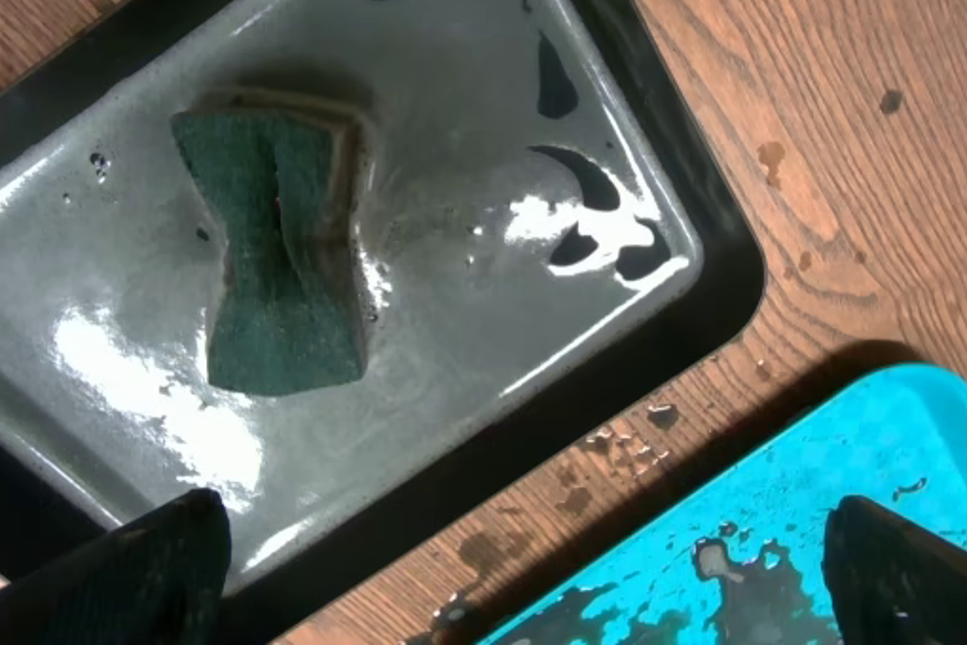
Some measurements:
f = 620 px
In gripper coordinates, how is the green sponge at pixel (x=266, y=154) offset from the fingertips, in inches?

left 3.0 in / up 1.3 in / forward 4.3 in

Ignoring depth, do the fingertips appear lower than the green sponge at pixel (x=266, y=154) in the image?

yes

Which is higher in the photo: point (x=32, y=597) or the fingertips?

the fingertips

